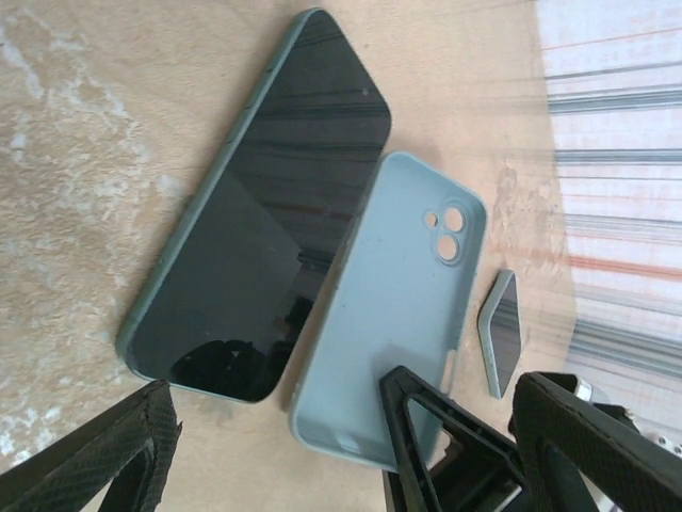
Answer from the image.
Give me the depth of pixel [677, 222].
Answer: Looks like 20.8 in.
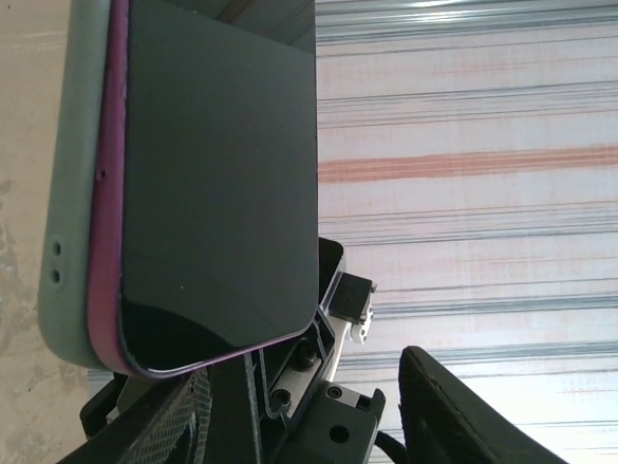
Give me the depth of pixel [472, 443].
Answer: Looks like 2.6 in.
